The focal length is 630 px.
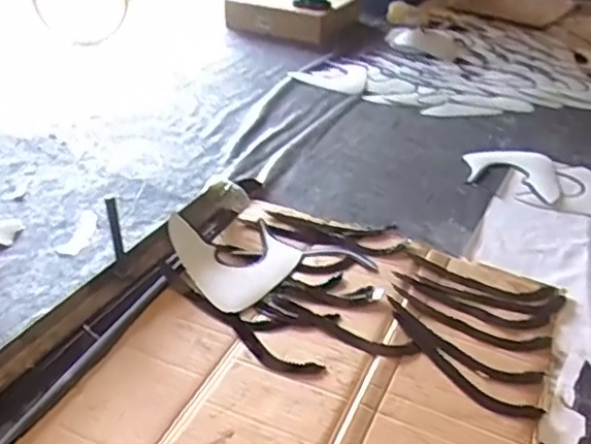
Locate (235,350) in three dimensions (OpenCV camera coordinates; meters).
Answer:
(-0.073, 0.158, 0.767)

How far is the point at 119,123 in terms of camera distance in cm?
139.1

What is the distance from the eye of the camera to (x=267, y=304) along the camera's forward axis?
84.4 centimetres

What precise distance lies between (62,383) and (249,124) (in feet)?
2.733

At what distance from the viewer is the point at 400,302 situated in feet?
2.796

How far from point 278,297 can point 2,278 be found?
0.418 metres

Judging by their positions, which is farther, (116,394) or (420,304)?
(420,304)

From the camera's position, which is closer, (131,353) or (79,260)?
(131,353)

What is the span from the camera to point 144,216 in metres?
1.081

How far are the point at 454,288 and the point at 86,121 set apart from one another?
91.2 cm

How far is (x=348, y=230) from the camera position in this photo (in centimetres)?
100.9

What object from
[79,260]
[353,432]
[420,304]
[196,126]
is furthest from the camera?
[196,126]

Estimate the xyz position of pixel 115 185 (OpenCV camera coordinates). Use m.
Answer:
(-0.333, -0.068, 1.154)

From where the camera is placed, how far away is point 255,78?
171.9 centimetres

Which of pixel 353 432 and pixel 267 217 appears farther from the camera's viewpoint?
pixel 267 217

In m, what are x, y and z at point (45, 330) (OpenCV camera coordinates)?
(-0.301, 0.131, 0.754)

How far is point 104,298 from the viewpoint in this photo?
813 mm

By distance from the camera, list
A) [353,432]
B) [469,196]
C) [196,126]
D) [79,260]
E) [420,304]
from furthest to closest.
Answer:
[196,126]
[469,196]
[79,260]
[420,304]
[353,432]

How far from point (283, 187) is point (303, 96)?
1.840 ft

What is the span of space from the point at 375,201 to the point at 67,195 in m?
0.555

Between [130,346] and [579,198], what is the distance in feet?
2.707

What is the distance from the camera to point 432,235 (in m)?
1.046

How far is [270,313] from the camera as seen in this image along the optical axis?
821 millimetres
